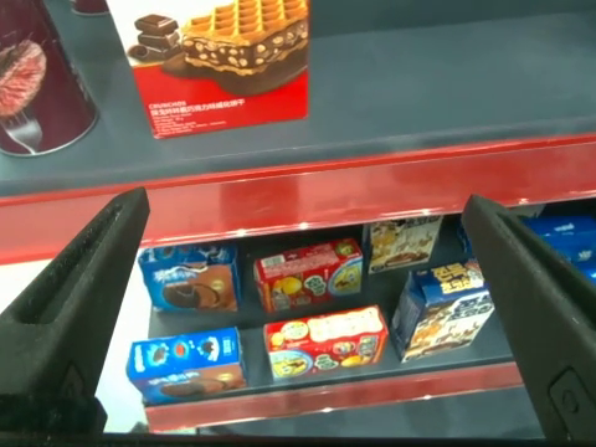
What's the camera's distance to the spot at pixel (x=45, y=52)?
It's roughly 20 cm from the lens.
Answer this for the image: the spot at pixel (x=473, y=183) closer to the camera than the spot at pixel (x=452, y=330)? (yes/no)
yes
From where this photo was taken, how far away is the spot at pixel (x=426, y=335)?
It's about 50 cm away.
